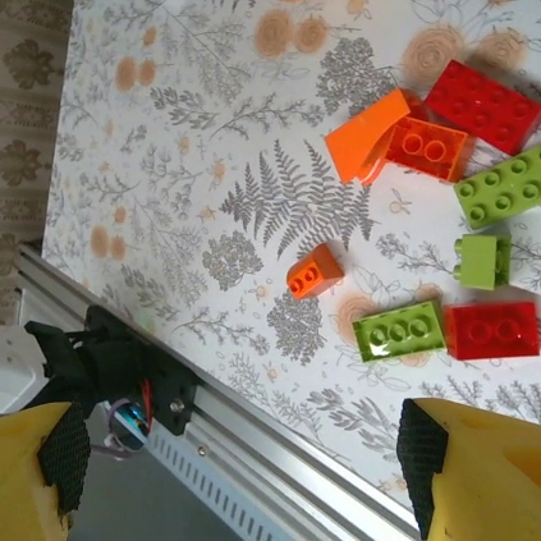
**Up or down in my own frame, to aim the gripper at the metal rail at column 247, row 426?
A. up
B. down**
B. down

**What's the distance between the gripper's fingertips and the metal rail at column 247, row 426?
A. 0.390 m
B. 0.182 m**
A. 0.390 m

